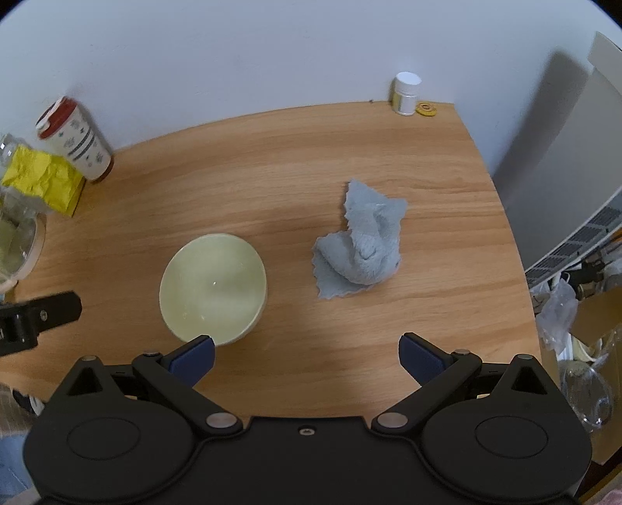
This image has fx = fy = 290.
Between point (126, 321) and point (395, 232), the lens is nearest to point (395, 232).
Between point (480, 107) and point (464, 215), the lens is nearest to point (464, 215).
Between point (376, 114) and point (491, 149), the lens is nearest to point (376, 114).
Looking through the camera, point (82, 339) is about 330mm away.
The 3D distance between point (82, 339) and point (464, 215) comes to 572mm.
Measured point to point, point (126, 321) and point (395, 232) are 352mm apart.
